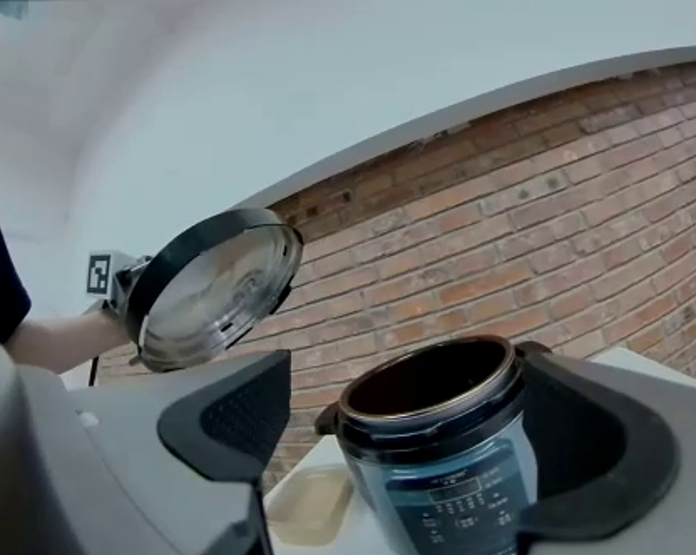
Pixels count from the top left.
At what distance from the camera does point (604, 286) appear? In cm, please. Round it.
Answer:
42 cm
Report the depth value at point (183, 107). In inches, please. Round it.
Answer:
33 in
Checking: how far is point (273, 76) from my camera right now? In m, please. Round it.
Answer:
0.65 m
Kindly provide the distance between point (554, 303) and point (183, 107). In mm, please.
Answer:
1452 mm
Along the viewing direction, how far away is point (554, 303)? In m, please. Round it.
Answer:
0.48 m
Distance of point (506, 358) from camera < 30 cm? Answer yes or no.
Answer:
Yes
